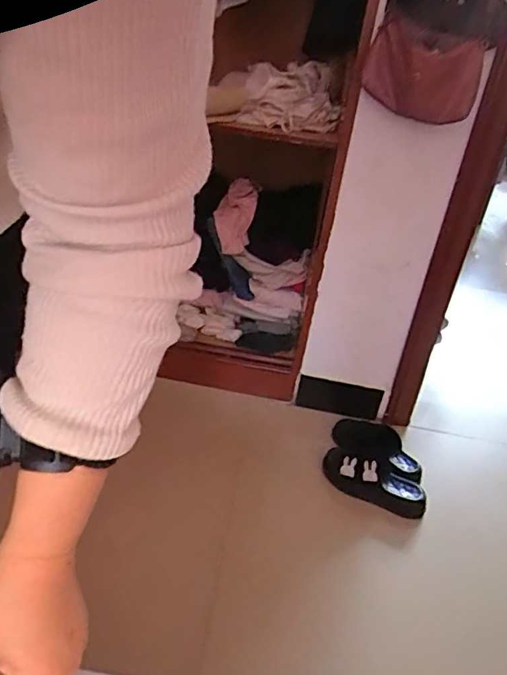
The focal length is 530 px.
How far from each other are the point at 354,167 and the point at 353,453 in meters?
0.797

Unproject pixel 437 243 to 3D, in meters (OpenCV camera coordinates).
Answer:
(0.438, -0.225, 1.272)

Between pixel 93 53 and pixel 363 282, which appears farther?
pixel 363 282

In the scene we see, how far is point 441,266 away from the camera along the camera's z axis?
1.265 metres

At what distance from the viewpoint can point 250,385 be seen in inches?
60.66

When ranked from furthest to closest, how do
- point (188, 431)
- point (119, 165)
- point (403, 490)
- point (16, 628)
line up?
point (188, 431), point (403, 490), point (16, 628), point (119, 165)

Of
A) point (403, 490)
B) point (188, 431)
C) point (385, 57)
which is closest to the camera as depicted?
point (385, 57)

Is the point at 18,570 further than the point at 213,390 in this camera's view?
No

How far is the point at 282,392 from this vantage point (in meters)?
1.512

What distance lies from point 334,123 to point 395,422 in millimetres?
816

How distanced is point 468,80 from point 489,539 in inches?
45.69

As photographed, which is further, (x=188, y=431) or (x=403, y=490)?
(x=188, y=431)

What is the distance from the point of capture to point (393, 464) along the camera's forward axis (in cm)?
131.3

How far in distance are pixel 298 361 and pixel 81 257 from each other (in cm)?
121.4

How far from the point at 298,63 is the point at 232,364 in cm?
87.7

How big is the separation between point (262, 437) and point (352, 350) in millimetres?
349

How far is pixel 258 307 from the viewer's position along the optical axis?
1.646 meters

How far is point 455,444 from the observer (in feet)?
5.225

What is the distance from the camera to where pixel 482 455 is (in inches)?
60.55

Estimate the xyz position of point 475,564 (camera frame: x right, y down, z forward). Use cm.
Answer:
(60.3, 61.8, 148.0)

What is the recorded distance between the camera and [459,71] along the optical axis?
1004 mm

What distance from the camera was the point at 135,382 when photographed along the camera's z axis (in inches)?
12.76

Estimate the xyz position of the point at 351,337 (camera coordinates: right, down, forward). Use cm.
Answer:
(27.3, 0.0, 150.0)
